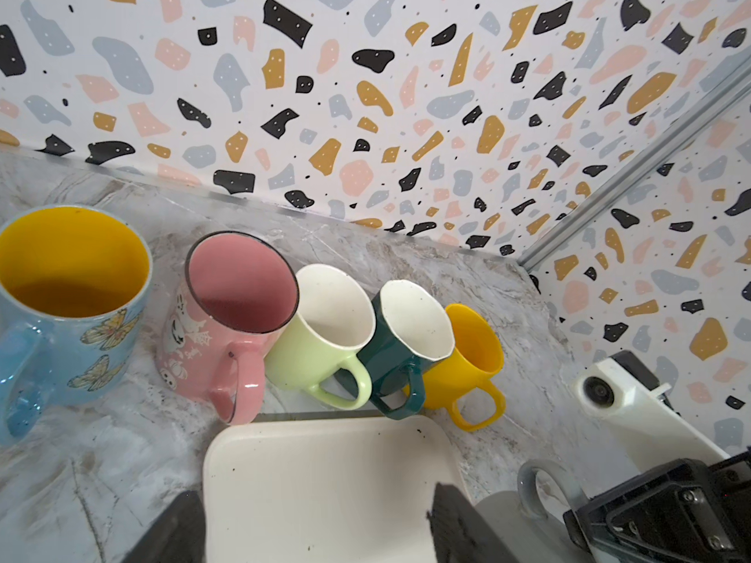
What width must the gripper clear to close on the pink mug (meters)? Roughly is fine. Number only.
0.07
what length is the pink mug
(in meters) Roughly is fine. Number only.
0.13
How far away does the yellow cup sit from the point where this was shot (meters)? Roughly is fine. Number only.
0.39
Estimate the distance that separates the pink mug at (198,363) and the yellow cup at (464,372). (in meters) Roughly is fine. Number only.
0.26
